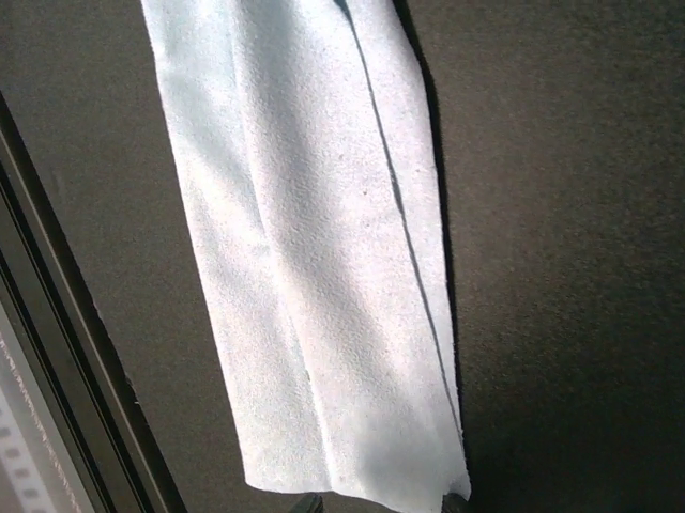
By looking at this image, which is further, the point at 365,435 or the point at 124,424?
the point at 124,424

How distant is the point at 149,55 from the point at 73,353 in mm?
123

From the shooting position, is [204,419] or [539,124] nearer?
[539,124]

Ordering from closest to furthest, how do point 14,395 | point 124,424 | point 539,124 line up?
point 539,124, point 124,424, point 14,395

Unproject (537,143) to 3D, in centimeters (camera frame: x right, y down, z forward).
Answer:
(3.4, -2.0, 7.8)

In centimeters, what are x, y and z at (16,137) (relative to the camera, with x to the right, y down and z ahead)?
(-11.5, -4.2, 17.2)

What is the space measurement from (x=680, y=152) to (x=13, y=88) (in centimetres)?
19.3

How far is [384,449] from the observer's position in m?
0.11

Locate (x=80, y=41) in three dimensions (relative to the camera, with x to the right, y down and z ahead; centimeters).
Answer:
(-7.5, -6.2, 13.8)

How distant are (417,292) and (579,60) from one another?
0.05 m

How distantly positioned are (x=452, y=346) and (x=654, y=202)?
46 mm

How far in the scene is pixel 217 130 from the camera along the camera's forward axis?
0.378 ft

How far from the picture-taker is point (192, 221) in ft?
0.41

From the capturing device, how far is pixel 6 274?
0.20 m

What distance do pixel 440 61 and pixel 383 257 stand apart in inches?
1.57

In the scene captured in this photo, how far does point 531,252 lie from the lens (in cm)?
8.3

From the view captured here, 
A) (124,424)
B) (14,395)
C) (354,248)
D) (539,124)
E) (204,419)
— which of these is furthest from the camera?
(14,395)

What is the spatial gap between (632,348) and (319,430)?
3.02 inches

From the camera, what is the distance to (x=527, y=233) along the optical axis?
0.08 meters

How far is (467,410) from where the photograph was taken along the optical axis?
0.10m

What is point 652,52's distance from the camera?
66mm

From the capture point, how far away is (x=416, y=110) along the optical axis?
0.287ft
